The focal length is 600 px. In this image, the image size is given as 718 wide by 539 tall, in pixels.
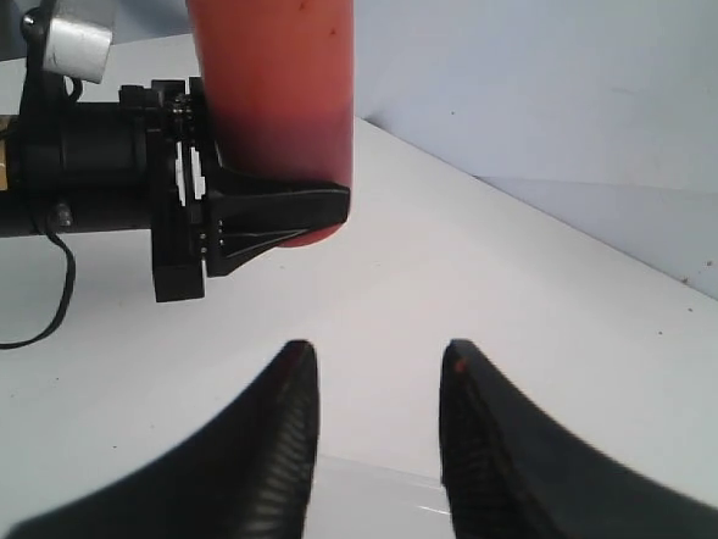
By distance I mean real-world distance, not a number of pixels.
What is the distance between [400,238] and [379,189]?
10.1 centimetres

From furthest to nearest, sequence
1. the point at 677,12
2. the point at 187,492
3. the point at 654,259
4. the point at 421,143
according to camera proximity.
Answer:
the point at 421,143 > the point at 654,259 > the point at 677,12 > the point at 187,492

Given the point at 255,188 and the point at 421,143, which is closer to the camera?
the point at 255,188

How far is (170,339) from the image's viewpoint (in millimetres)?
465

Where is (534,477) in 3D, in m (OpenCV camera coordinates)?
(0.020, 0.023, 0.069)

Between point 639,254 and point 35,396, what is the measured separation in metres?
0.546

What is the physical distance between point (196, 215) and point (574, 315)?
377 mm

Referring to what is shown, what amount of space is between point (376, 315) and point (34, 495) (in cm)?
26.8

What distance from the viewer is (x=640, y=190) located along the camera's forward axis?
1.900ft

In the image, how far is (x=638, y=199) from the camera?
584mm

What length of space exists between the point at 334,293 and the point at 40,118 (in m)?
0.294

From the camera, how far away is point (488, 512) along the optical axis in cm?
8.0

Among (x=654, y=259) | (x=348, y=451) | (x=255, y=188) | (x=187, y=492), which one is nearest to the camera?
(x=187, y=492)

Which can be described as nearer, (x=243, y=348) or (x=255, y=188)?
(x=255, y=188)

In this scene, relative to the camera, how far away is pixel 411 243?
60.6 cm

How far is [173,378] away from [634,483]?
0.405 meters

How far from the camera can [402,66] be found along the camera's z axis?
74.7 centimetres

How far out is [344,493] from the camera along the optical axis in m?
0.374

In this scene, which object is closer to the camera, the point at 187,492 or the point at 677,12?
the point at 187,492

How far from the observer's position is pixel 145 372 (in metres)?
0.438

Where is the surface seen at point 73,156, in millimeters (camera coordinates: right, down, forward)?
(-132, -52, 280)

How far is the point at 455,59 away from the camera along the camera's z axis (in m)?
0.679

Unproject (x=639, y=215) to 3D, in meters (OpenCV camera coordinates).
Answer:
(0.277, -0.054, 0.590)
